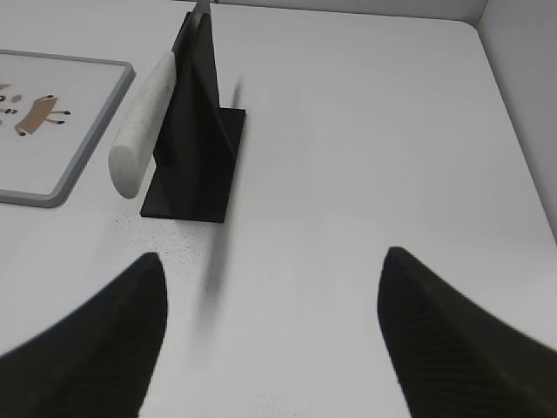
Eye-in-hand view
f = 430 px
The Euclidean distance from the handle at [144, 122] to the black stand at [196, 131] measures 117 millimetres.
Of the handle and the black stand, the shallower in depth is the handle.
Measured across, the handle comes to 25 millimetres.
